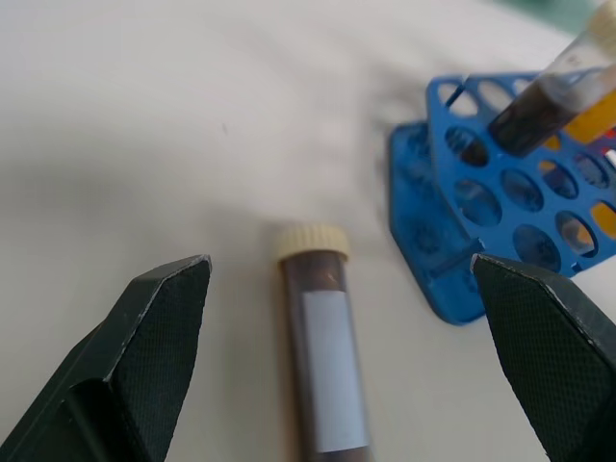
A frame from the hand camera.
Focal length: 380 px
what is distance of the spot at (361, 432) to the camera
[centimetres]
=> 14 cm.
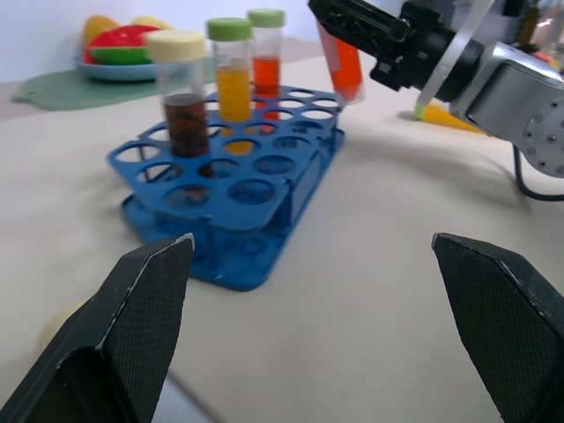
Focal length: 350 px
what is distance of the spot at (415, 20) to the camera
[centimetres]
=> 26 cm.
